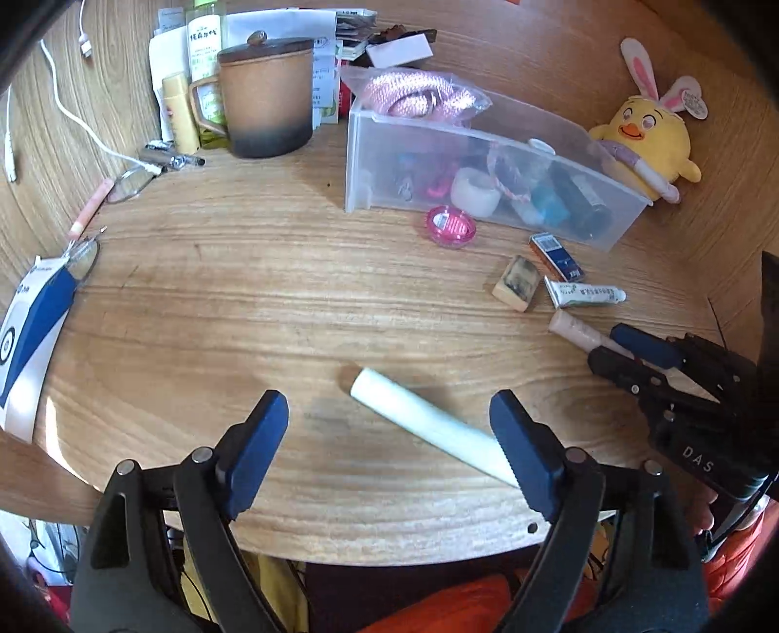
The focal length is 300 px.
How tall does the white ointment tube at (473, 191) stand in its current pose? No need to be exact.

Its top is 44 mm up.

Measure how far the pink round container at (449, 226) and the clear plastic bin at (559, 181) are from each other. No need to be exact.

Around 92 mm.

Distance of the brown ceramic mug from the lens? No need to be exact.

Looks like 175 mm.

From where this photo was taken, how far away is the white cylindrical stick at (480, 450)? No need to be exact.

About 119 mm from the camera.

